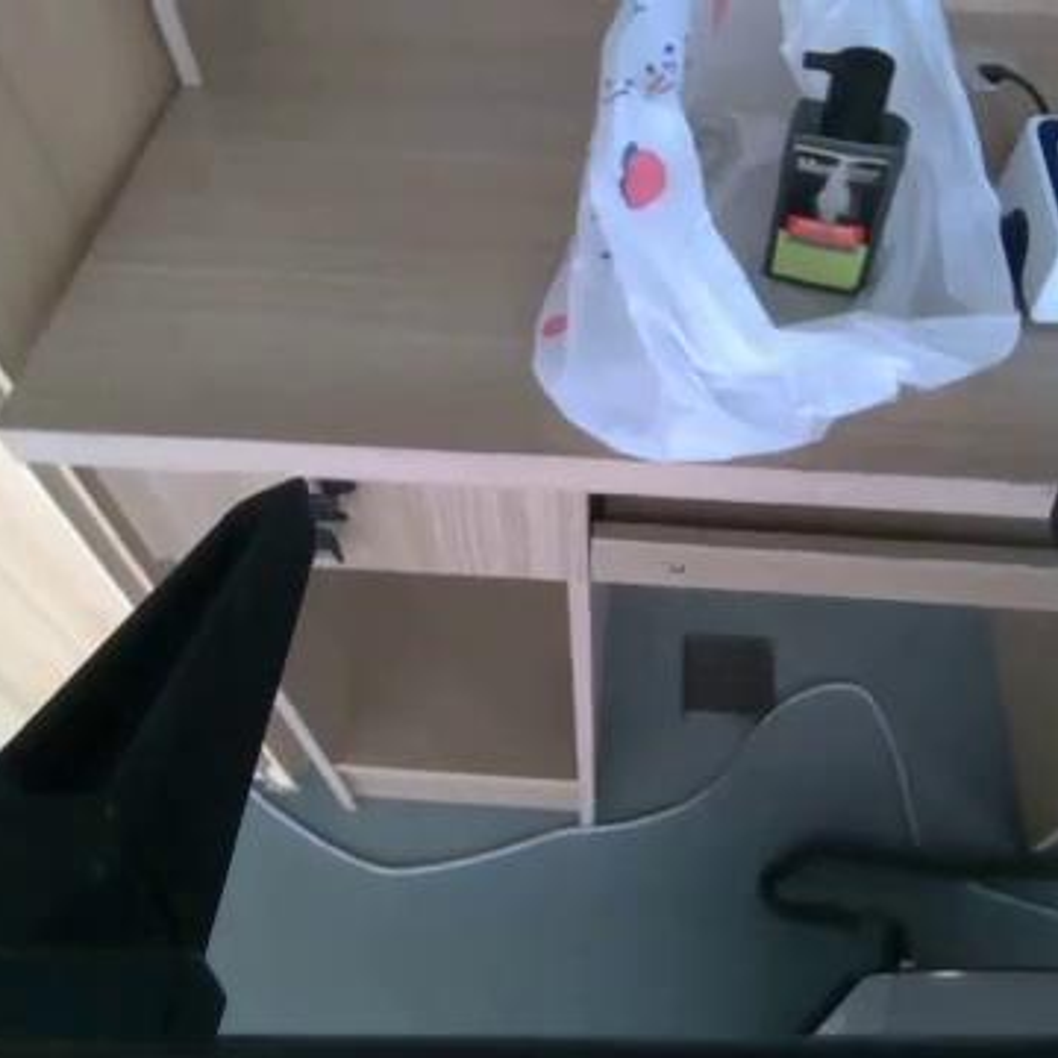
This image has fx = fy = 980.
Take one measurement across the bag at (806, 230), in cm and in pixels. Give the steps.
True size ≈ 23.8 cm
Edge pixels: (577, 230), (997, 230)
Apparent size = 997 - 577 = 420 px
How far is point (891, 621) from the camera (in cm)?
127.7
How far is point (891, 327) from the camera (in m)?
0.463
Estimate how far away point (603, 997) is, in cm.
103.6
